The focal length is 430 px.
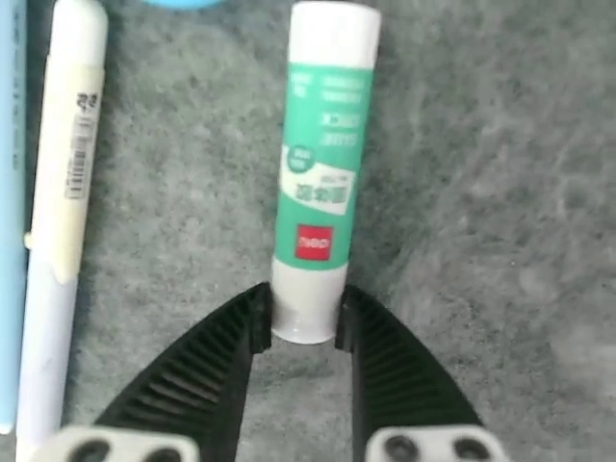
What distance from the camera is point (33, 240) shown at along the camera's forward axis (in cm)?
11.5

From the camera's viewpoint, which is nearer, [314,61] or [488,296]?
[314,61]

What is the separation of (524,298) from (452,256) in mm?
26

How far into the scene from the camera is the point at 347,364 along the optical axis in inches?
5.36

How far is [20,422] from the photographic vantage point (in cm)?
13.3

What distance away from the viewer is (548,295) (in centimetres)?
12.8

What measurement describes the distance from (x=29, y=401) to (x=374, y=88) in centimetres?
13.6

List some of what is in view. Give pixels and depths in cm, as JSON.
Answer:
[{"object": "white-and-green glue stick", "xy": [322, 172], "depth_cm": 10.1}, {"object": "white pen", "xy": [65, 192], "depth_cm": 11.1}]

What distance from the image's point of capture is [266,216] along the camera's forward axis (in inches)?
4.82

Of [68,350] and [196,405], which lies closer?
[196,405]

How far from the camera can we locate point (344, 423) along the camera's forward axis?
14.3 cm

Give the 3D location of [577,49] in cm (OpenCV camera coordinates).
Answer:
(6.4, -4.5, 10.7)

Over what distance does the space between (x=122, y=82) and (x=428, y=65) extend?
0.256 feet

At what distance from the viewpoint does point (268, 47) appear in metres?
0.109

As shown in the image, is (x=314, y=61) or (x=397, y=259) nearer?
(x=314, y=61)

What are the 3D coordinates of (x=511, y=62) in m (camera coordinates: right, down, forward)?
(0.048, -0.042, 0.109)

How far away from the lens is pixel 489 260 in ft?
0.410

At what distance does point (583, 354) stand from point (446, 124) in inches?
3.33
